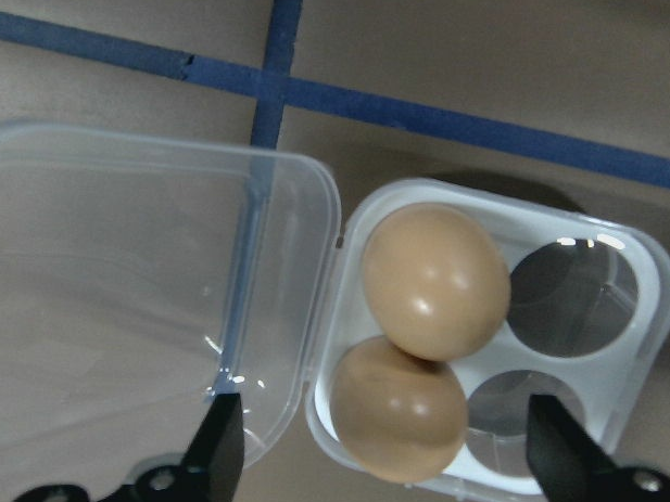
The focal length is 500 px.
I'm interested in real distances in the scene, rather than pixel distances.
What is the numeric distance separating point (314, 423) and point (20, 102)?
0.545 feet

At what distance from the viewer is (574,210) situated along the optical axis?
0.597 feet

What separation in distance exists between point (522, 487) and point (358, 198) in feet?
0.383

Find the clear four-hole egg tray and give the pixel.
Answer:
[343,272]

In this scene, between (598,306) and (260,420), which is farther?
(260,420)

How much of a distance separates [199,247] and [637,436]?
191 millimetres

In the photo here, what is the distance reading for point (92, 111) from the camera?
7.57 inches

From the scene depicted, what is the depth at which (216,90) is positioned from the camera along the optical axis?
0.608 ft

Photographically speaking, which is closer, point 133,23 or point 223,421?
point 223,421

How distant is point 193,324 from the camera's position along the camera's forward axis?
207mm

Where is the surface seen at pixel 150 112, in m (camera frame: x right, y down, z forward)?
(-0.070, -0.053, 0.190)

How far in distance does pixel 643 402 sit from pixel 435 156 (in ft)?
0.417

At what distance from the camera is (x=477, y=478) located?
17.3 cm

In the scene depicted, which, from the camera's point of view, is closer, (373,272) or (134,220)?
(373,272)

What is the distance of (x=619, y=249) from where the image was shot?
0.504ft

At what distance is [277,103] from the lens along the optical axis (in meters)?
0.184

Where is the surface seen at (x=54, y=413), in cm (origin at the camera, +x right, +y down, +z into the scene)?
(-11.8, 6.9, 21.1)

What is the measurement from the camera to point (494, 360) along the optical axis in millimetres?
168
